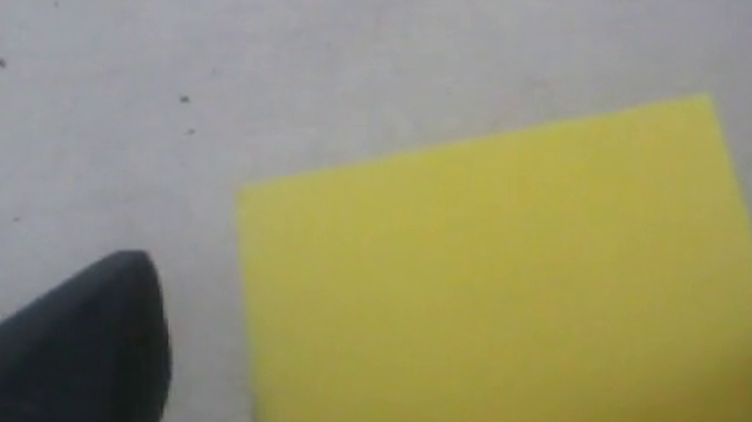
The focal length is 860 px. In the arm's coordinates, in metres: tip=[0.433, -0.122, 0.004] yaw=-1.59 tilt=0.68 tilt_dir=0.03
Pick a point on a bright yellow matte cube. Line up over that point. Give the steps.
Bright yellow matte cube: pixel (511, 356)
Going straight down, the gripper lands at: (459, 337)
Offset right in the image ~ 0.006 m
Offset up in the image ~ -0.004 m
Image right, in the arm's axes = (cos(yaw), sin(yaw)) = (cos(-1.59), sin(-1.59)) = (-0.019, -1.000)
Image up, in the arm's axes = (-sin(yaw), cos(yaw)) = (1.000, -0.019)
Move = offset right * image right + offset up * image up = 0.006 * (-0.019, -1.000) + (-0.004) * (1.000, -0.019) = (-0.004, -0.006) m
Goal = tip + move = (0.433, -0.122) + (-0.004, -0.006) = (0.429, -0.128) m
Distance to move = sqrt((-0.004)**2 + (-0.006)**2) = 0.007 m
Lined up to begin with (within 0.02 m)? 0.007 < 0.02, so yes
